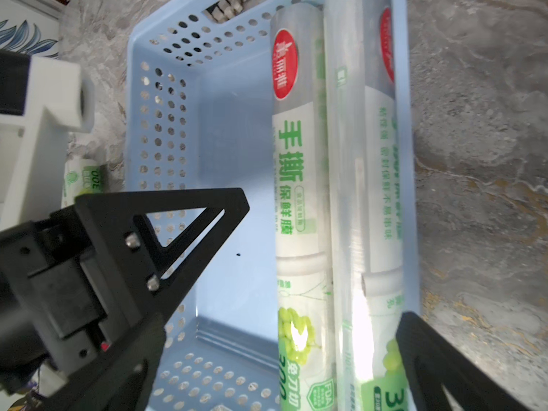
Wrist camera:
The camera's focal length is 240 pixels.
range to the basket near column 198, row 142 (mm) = 309
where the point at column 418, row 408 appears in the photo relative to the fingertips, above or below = below
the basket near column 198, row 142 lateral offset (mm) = left 112
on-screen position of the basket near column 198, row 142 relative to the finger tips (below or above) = above
